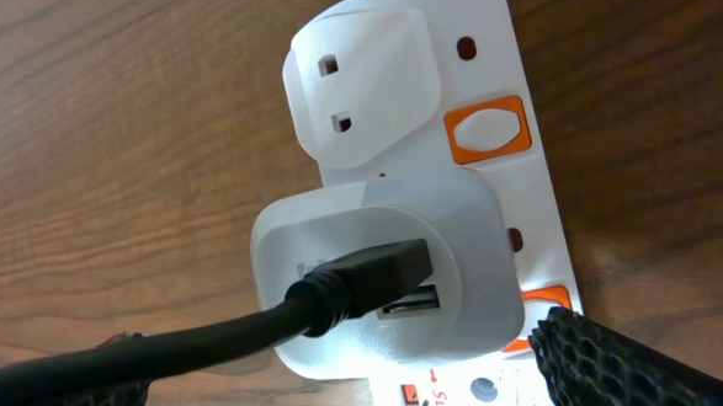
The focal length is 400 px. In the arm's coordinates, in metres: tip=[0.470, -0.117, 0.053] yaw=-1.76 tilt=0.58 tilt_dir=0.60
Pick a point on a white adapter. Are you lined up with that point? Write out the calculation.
White adapter: pixel (483, 270)
Going straight down, the gripper lands at: (328, 355)
Error right in the picture: about 0.034 m
Error up in the picture: about 0.023 m
Picture right, in the arm's axes = (cos(yaw), sin(yaw)) = (cos(-1.76), sin(-1.76)) = (-0.188, -0.982)
Picture up, in the arm's axes = (-sin(yaw), cos(yaw)) = (0.982, -0.188)
Move = error right * picture right + error up * picture up = 0.034 * (-0.188, -0.982) + 0.023 * (0.982, -0.188) = (0.016, -0.038) m
Goal = tip + move = (0.470, -0.117) + (0.016, -0.038) = (0.486, -0.155) m
Distance to move = sqrt(0.016^2 + (-0.038)^2) = 0.041 m
Lined up (within 0.02 m)? 0.041 >= 0.02, so no
